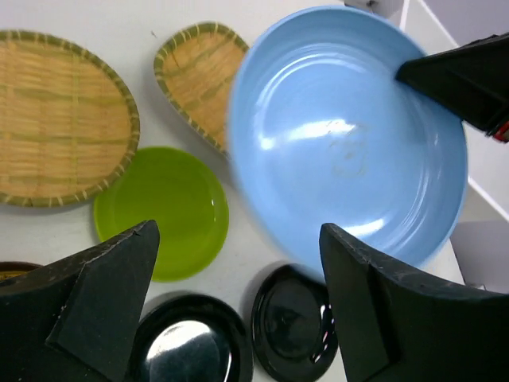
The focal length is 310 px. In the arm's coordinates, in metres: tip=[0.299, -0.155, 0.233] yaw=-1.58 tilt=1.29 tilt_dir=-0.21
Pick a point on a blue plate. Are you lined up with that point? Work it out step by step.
Blue plate: pixel (336, 143)
Going straight down, the gripper lands at: (126, 269)
Error right in the image ~ 0.089 m
Error up in the image ~ 0.078 m
Image right, in the arm's axes = (cos(yaw), sin(yaw)) = (cos(-1.58), sin(-1.58)) = (-0.009, -1.000)
Image up, in the arm's axes = (-sin(yaw), cos(yaw)) = (1.000, -0.009)
Move = error right * image right + error up * image up = 0.089 * (-0.009, -1.000) + 0.078 * (1.000, -0.009) = (0.077, -0.090) m
New position = tip + move = (0.299, -0.155) + (0.077, -0.090) = (0.376, -0.245) m
Length of the move = sqrt(0.077**2 + (-0.090)**2) = 0.118 m
Lined up (within 0.02 m)? 0.118 >= 0.02, so no
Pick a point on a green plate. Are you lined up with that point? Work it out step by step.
Green plate: pixel (167, 187)
Going straight down, the gripper lands at: (126, 269)
Error right in the image ~ 0.031 m
Error up in the image ~ 0.094 m
Image right, in the arm's axes = (cos(yaw), sin(yaw)) = (cos(-1.58), sin(-1.58)) = (-0.009, -1.000)
Image up, in the arm's axes = (-sin(yaw), cos(yaw)) = (1.000, -0.009)
Move = error right * image right + error up * image up = 0.031 * (-0.009, -1.000) + 0.094 * (1.000, -0.009) = (0.094, -0.032) m
New position = tip + move = (0.299, -0.155) + (0.094, -0.032) = (0.393, -0.187) m
Length of the move = sqrt(0.094**2 + (-0.032)**2) = 0.099 m
Lined up (within 0.02 m)? 0.099 >= 0.02, so no
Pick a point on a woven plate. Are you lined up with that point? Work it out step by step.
Woven plate: pixel (69, 119)
Going straight down, the gripper lands at: (126, 269)
Error right in the image ~ -0.079 m
Error up in the image ~ 0.142 m
Image right, in the arm's axes = (cos(yaw), sin(yaw)) = (cos(-1.58), sin(-1.58)) = (-0.009, -1.000)
Image up, in the arm's axes = (-sin(yaw), cos(yaw)) = (1.000, -0.009)
Move = error right * image right + error up * image up = -0.079 * (-0.009, -1.000) + 0.142 * (1.000, -0.009) = (0.143, 0.078) m
New position = tip + move = (0.299, -0.155) + (0.143, 0.078) = (0.442, -0.077) m
Length of the move = sqrt(0.143**2 + 0.078**2) = 0.163 m
Lined up (within 0.02 m)? 0.163 >= 0.02, so no
